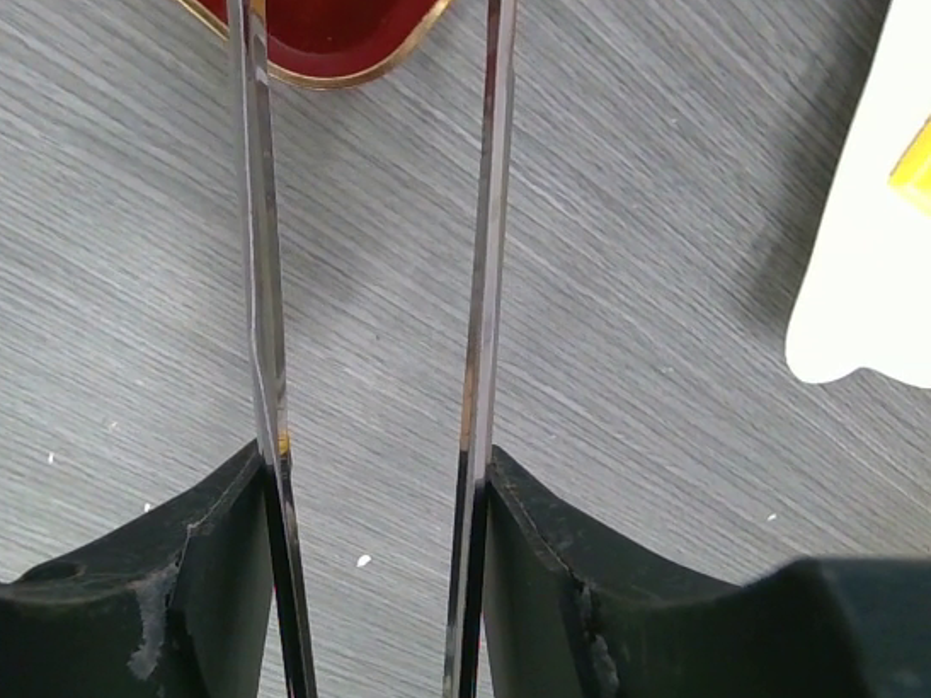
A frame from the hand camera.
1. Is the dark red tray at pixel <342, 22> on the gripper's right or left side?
From what I can see, left.
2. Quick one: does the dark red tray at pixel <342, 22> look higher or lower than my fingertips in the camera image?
The dark red tray at pixel <342, 22> is higher in the camera image.
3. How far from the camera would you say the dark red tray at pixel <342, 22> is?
7.0 inches, roughly.
